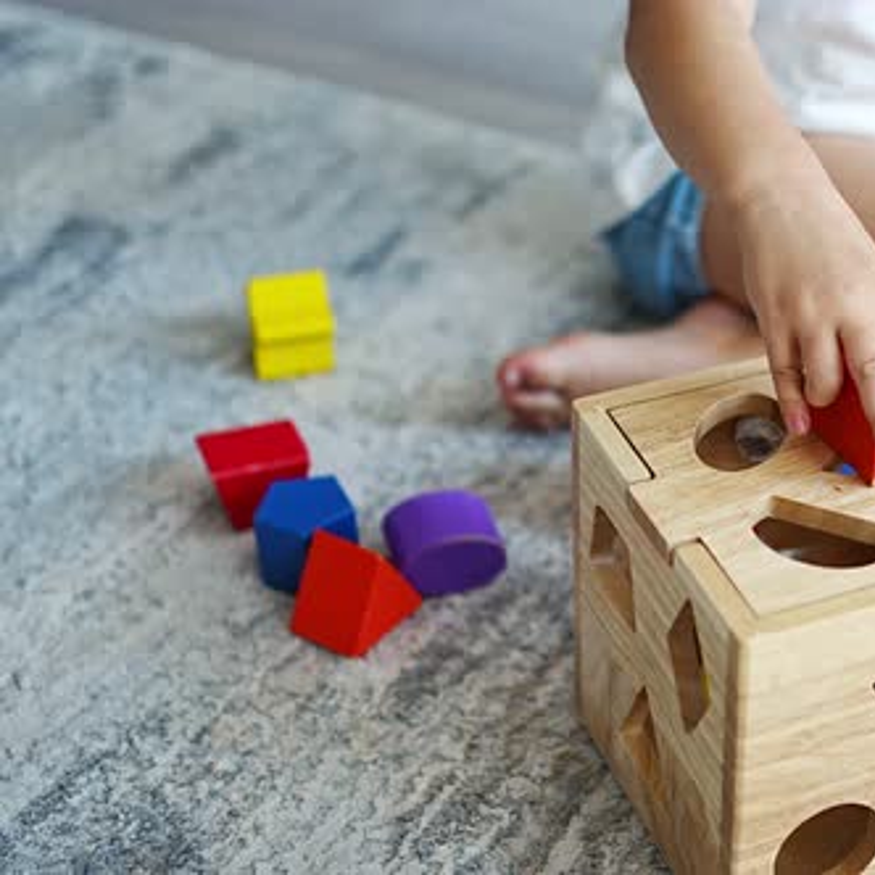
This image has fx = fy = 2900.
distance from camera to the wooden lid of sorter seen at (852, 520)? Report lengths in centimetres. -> 97.3 cm
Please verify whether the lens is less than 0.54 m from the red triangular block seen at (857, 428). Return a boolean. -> false
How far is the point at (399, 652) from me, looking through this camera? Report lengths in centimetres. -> 112.5 cm
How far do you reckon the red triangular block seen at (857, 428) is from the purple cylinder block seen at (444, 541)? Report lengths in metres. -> 0.224 m
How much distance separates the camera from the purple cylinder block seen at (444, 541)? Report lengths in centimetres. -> 113.6 cm
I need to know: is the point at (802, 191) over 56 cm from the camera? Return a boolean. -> true
